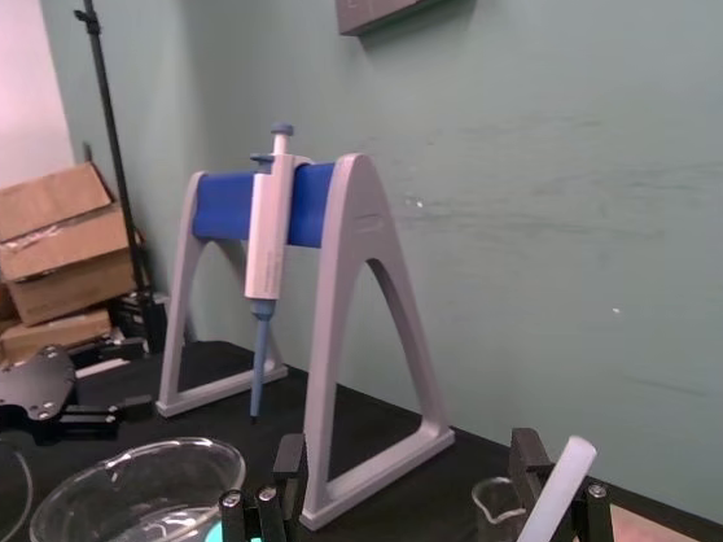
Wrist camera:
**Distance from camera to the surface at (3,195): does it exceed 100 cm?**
yes

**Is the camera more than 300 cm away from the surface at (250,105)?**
no

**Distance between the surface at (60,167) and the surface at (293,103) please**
170 cm

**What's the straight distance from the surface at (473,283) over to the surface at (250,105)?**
68 cm

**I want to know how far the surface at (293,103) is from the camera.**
103 cm

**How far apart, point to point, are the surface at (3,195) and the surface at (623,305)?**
173 cm

